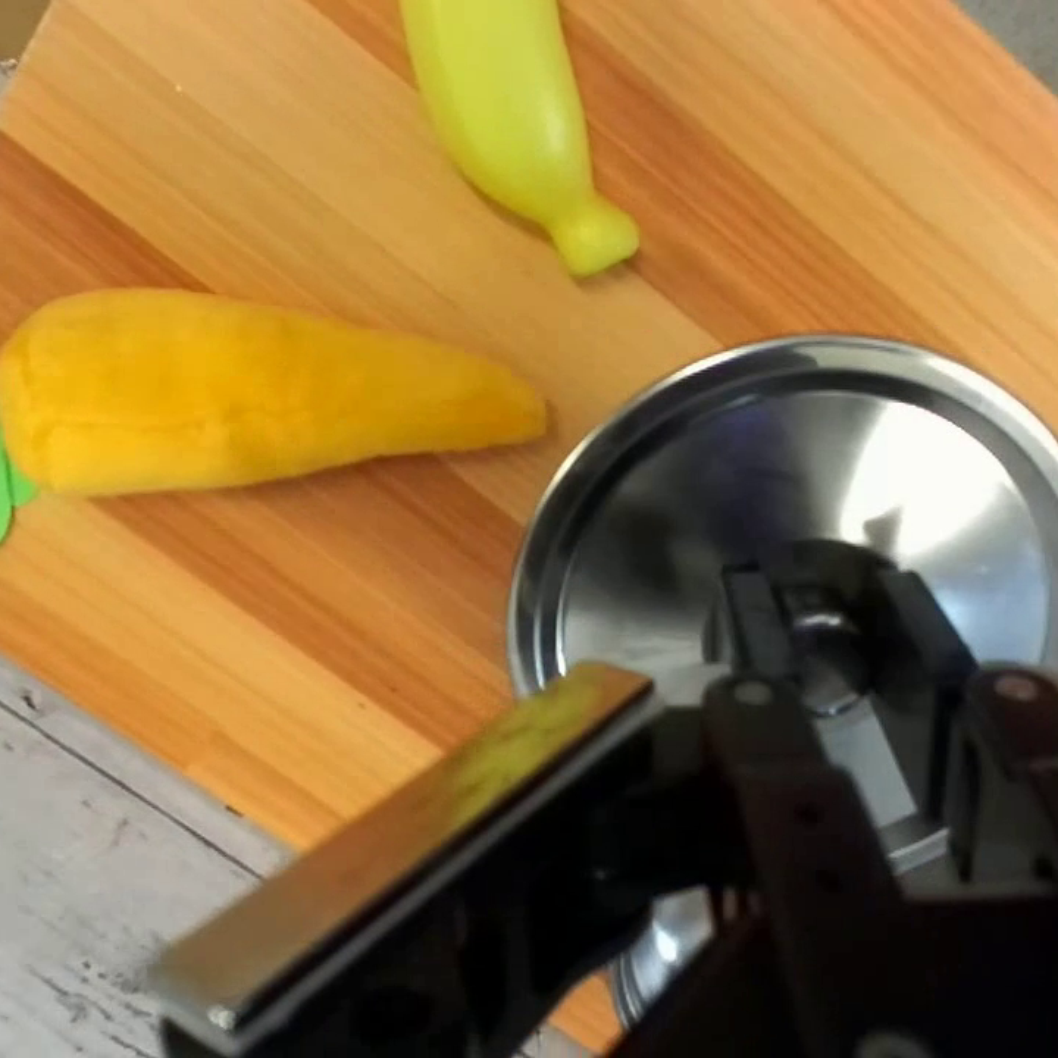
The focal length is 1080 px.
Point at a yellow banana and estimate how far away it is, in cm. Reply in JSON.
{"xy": [492, 63], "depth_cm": 19.3}
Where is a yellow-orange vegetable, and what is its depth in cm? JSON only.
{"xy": [165, 387], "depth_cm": 20.7}
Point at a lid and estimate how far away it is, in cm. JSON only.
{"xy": [819, 435], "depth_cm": 17.4}
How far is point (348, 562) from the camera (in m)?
0.254
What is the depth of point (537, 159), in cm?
20.0
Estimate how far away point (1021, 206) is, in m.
0.220
